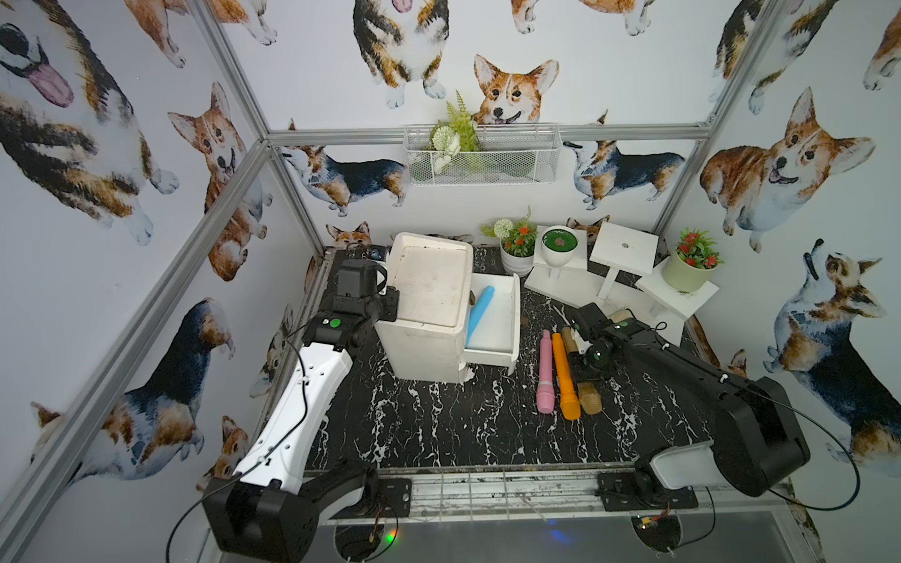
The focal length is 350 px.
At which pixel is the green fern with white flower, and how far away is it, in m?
(446, 143), 0.835 m
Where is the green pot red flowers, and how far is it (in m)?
(686, 270), 0.845 m
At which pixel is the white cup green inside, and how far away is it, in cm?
(559, 244), 92.5 cm
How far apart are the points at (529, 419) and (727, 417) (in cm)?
49.3
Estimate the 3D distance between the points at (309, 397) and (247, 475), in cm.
9.9
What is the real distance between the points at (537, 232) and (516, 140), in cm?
26.7
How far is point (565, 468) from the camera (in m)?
0.807
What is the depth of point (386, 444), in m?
0.829
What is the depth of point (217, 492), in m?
0.373
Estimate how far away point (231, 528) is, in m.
0.386
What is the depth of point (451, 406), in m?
0.886
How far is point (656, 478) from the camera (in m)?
0.648
